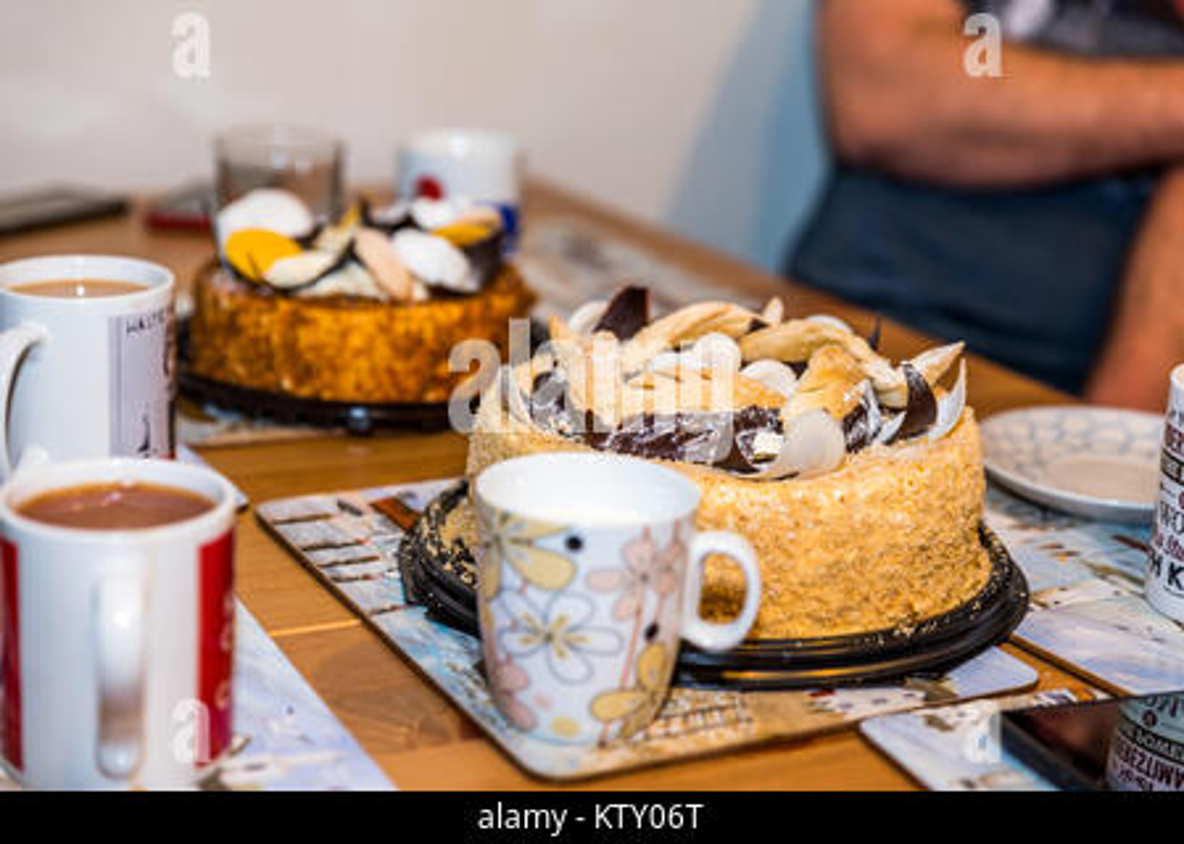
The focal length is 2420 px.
Can the hand, opened 0.05 m, get around the white mug with floral pattern at pixel 594,592? no
Determine the length of the dark serving tray at pixel 758,658. Answer in m. Answer in a sentence. Measured end to end, the dark serving tray at pixel 758,658 is approximately 0.247 m.
Measure the cake with chocolate decoration at pixel 773,452 for me, longest side. Answer in m. Answer in a sentence. The object referred to as the cake with chocolate decoration at pixel 773,452 is roughly 0.219 m long.
Can you estimate how long the newspaper-print placemat at pixel 457,658 is? Answer in m. Answer in a sentence. Physically, the newspaper-print placemat at pixel 457,658 is about 0.324 m in length.
How distant is the white saucer at pixel 1079,460 from the white mug with floral pattern at pixel 594,592? Answer in m. Answer in a sentence. The white saucer at pixel 1079,460 lies at a distance from the white mug with floral pattern at pixel 594,592 of about 0.479 m.
